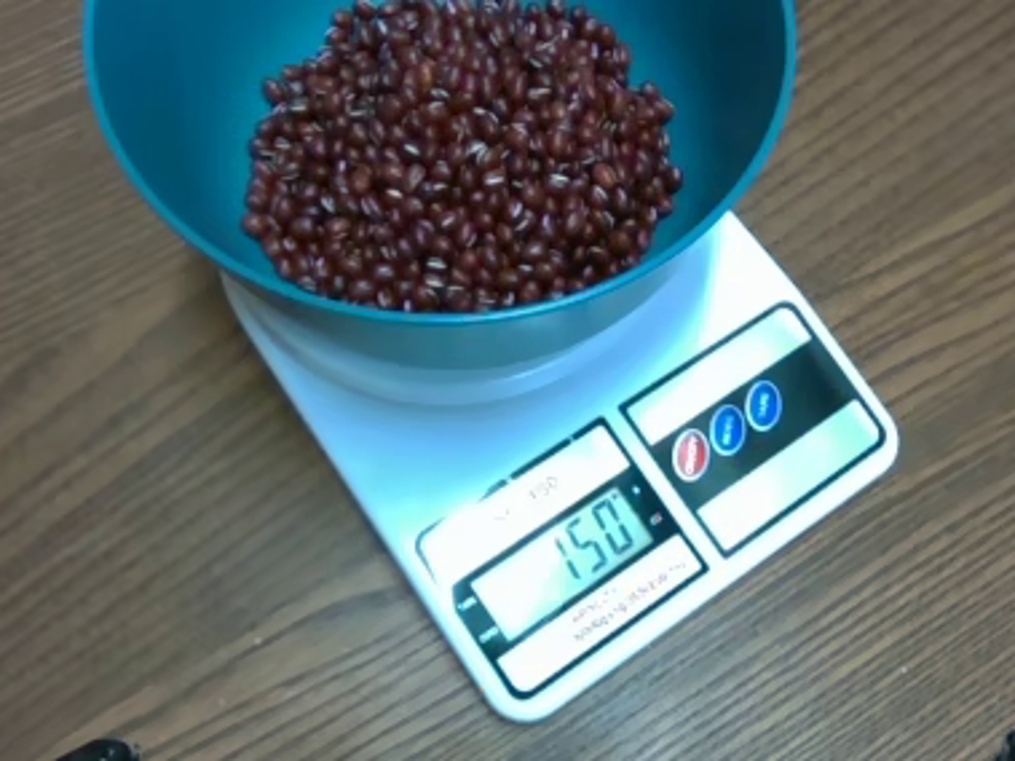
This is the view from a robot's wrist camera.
<question>Where is the scale at pixel column 579, row 483 relative to the bowl at pixel column 180, row 57 in the image, left or right?</question>
<answer>Right</answer>
<question>State whether the display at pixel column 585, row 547 lies to the right or left of the bowl at pixel column 180, row 57 as seen in the image.</question>
<answer>Right</answer>
<question>In this photo, would you say the bowl at pixel column 180, row 57 is down or up from the display?</question>
<answer>Up</answer>
<question>If the bowl at pixel column 180, row 57 were slid to the scale at pixel column 579, row 483, which way would it move in the image, down or up?</question>
<answer>Down</answer>
<question>Is the display narrow enough to fit between the fingers when they open to 2 inches? Return a boolean.</question>
<answer>True</answer>
